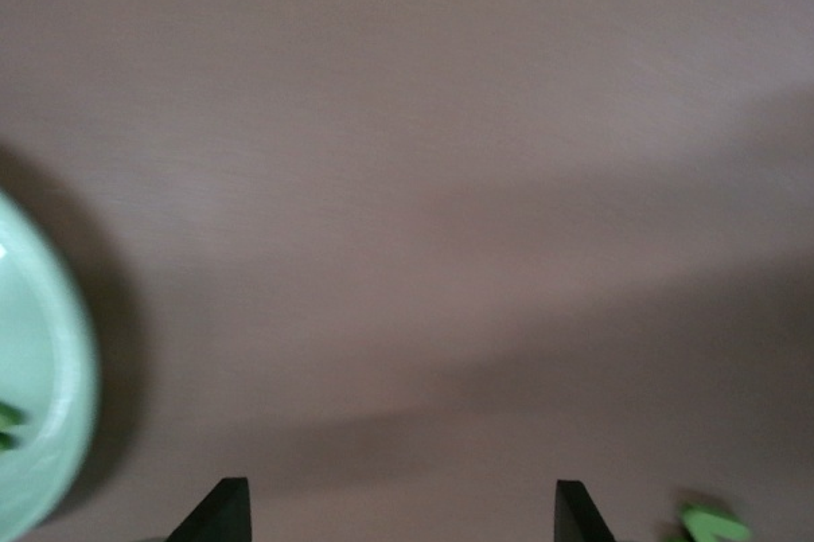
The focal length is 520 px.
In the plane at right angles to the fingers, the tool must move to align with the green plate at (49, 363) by 16.5 cm left and 3.3 cm up.
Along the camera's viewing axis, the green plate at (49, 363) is 23.4 cm out.
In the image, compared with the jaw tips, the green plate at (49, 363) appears higher.
